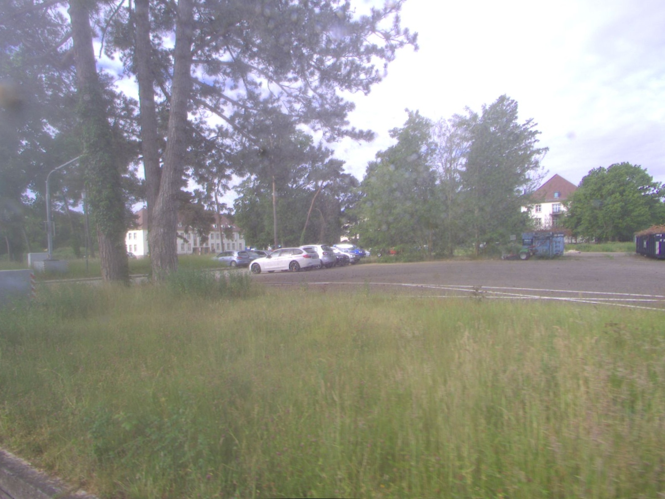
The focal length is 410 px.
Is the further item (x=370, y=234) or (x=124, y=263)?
(x=370, y=234)

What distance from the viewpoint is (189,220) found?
36716 mm

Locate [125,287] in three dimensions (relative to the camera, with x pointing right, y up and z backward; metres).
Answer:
(-4.86, -0.85, -9.32)

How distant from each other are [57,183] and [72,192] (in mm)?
27699

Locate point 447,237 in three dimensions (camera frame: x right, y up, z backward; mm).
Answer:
(8184, 826, -29675)

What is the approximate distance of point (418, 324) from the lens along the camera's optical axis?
5.39 meters

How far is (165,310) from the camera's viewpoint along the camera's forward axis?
7.64 metres

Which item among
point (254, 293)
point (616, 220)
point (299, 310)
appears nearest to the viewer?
point (299, 310)

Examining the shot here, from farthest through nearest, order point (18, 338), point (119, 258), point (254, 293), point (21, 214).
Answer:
point (21, 214) > point (119, 258) > point (254, 293) > point (18, 338)

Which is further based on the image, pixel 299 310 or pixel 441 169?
pixel 441 169

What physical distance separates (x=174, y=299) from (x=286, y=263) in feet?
51.6

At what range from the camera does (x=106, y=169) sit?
10.9m

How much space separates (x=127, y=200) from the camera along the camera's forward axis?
36.6ft

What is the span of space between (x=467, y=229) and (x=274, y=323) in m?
26.2

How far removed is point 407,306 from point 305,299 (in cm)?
259

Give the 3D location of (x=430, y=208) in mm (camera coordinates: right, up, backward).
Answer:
(6576, 2632, -27963)

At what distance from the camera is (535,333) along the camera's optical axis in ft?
16.5

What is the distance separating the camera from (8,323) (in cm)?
561

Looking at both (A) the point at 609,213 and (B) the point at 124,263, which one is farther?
(A) the point at 609,213

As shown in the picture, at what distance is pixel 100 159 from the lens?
10.8 metres

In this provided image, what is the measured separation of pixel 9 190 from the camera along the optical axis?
32.8 meters

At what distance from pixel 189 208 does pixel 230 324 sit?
36.4 meters

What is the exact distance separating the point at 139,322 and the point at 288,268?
696 inches
